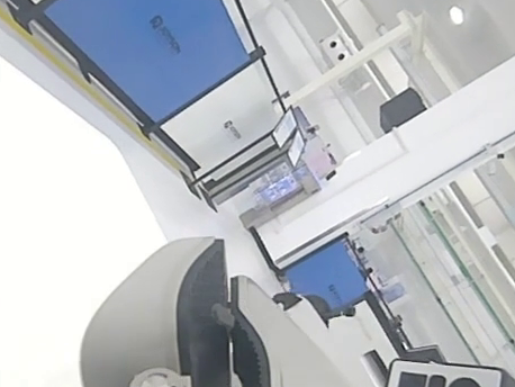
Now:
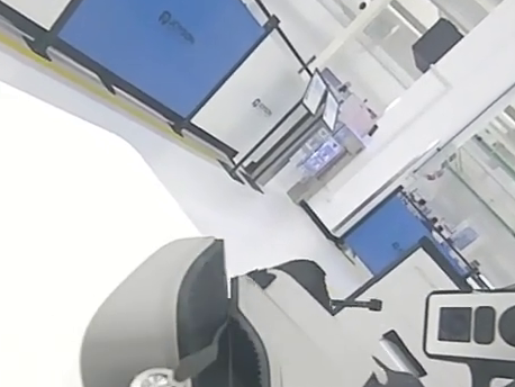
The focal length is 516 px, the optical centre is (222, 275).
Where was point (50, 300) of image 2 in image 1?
[36, 293]
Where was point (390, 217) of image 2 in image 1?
[331, 259]
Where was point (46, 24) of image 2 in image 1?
out of view
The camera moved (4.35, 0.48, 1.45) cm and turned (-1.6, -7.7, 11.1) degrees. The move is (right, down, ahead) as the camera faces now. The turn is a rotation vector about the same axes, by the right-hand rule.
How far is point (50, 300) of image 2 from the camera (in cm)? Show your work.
In image 1: (36, 293)
Lens distortion: small
Corrected for the turn = (36, 293) rotated by (1.6, 7.7, -11.1) degrees = (116, 306)
Shift in x = 116 − 50 = 66 px
Pixels from centre = 116 − 222 = -106 px
Depth = (focal length × move right − pixels from centre × move ahead) / shift = (516 × 4.35 − (-106) × 1.45) / 66 = (2244.6 − (-153.7)) / 66 = 2398.3 / 66 = 36.3 cm
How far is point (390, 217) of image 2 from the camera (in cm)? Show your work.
In image 1: (331, 259)
Lens distortion: small
Corrected for the turn = (331, 259) rotated by (1.6, 7.7, -11.1) degrees = (399, 215)
Shift in x = 399 − 390 = 9 px, too small to triangulate
Depth ≈ 383.4 cm
